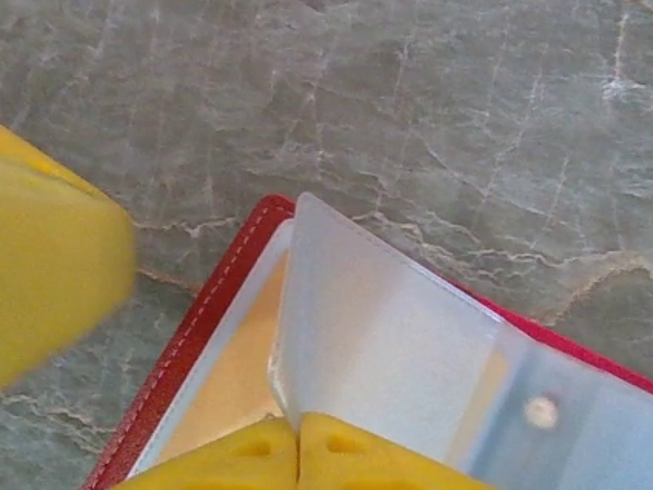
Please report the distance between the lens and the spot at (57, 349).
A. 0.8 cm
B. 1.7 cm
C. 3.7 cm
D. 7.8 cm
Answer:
D
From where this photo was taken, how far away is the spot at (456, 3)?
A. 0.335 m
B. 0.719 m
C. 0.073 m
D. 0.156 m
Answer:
D
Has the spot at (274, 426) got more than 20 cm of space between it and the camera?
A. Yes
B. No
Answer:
B
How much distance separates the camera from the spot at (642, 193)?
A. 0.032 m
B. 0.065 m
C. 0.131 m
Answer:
C
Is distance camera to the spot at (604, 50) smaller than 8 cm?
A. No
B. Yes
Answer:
A
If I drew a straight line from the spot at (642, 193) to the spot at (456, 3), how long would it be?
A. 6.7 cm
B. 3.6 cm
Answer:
A
